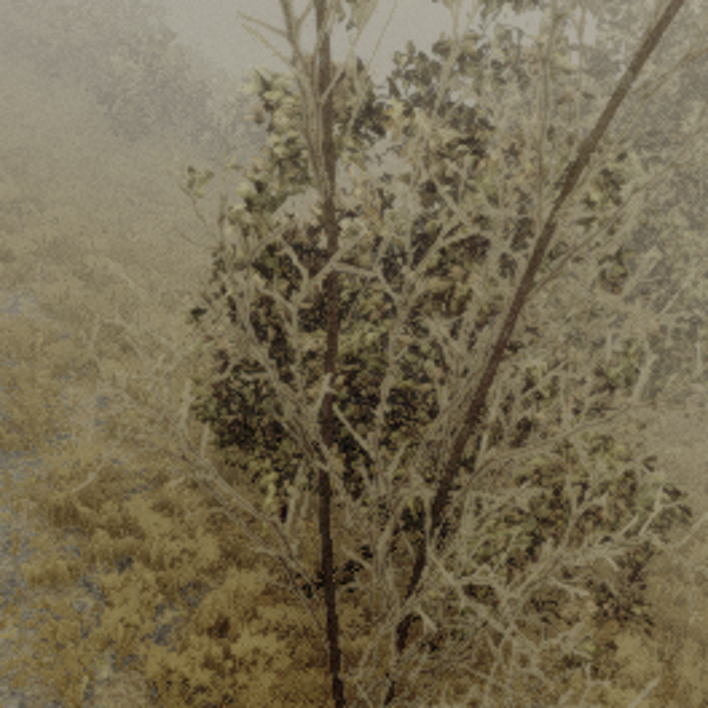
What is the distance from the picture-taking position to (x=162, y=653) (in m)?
6.95

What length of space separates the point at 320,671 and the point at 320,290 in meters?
3.61

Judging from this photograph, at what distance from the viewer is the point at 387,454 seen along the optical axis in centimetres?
795

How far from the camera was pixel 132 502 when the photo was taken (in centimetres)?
953

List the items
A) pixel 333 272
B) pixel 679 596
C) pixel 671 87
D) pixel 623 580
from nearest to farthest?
pixel 333 272 → pixel 623 580 → pixel 679 596 → pixel 671 87

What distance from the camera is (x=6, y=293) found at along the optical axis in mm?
15370

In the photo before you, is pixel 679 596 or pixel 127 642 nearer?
pixel 127 642

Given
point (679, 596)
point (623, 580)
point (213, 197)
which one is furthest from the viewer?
point (213, 197)

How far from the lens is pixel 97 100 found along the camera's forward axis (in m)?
27.3

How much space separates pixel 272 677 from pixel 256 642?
1.77ft

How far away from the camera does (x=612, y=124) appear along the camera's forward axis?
41.1ft

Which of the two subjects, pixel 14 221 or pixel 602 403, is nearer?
pixel 602 403

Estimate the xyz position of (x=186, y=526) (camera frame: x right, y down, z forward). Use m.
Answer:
(-1.73, 1.92, 9.50)

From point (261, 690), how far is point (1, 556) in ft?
11.0

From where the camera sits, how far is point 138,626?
324 inches

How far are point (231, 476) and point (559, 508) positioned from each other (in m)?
4.24

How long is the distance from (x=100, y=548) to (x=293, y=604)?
6.48ft

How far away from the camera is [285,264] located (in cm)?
762

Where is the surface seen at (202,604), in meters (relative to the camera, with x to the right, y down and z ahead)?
(-1.39, 2.41, 8.23)

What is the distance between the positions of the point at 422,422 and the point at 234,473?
3.44 metres

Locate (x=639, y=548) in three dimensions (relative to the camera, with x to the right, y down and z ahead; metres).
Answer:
(3.05, 2.08, 8.60)

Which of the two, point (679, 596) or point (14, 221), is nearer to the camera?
point (679, 596)
